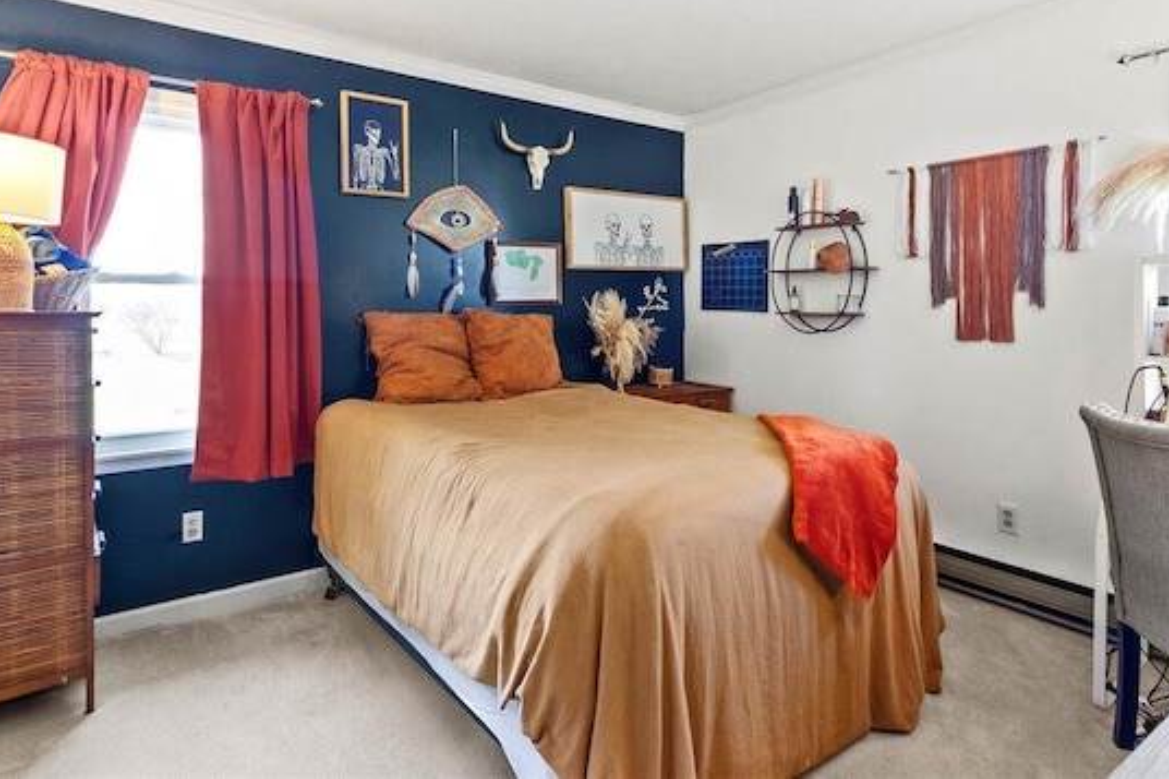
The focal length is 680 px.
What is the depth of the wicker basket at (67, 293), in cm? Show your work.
Endpoints: (34, 289), (88, 289)
Real size ~ 17.1 cm
Apparent size = 88 - 34 = 54 px
Depth = focal length * real size / apparent size = 680 * 17.1 / 54 = 215.3 cm
